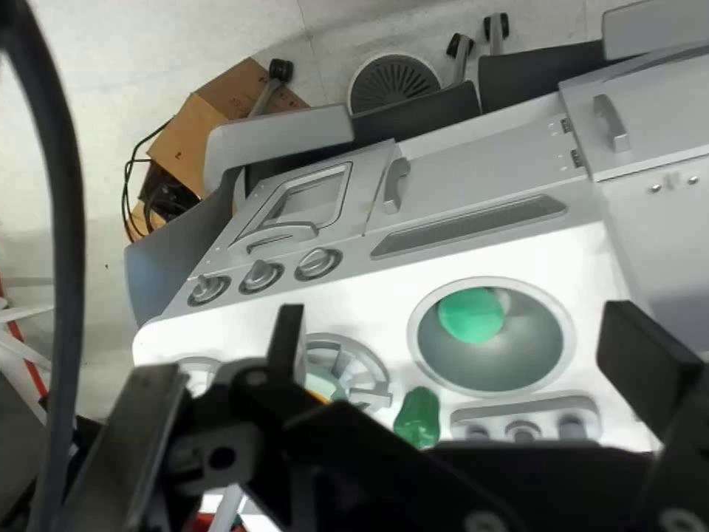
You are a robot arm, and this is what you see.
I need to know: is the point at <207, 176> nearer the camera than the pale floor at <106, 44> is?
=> yes
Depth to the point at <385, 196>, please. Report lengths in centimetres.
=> about 64.4 cm
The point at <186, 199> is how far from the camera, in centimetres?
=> about 118.7 cm
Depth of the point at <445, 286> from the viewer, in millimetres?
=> about 514 mm
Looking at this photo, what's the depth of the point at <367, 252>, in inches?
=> about 22.5 in
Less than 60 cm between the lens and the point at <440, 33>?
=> no
